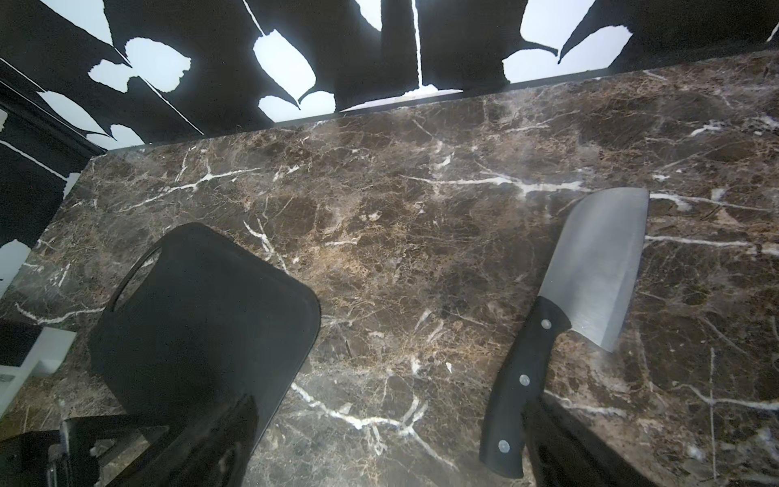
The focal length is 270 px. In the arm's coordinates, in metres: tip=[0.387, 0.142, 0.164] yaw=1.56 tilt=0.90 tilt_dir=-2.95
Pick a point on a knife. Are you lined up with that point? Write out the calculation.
Knife: pixel (585, 293)
Going straight down, the gripper lands at: (430, 388)
Offset right in the picture ~ 0.130 m
Offset up in the picture ~ 0.068 m
Picture right, in the arm's axes = (cos(yaw), sin(yaw)) = (cos(1.56), sin(1.56)) = (0.011, 1.000)
Picture up, in the arm's axes = (-sin(yaw), cos(yaw)) = (-1.000, 0.011)
Move = offset right * picture right + offset up * picture up = 0.130 * (0.011, 1.000) + 0.068 * (-1.000, 0.011) = (-0.067, 0.131) m
New position = tip + move = (0.387, 0.142) + (-0.067, 0.131) = (0.320, 0.273) m
Distance to move = sqrt((-0.067)**2 + 0.131**2) = 0.147 m
Lined up (within 0.02 m)? 0.147 >= 0.02, so no
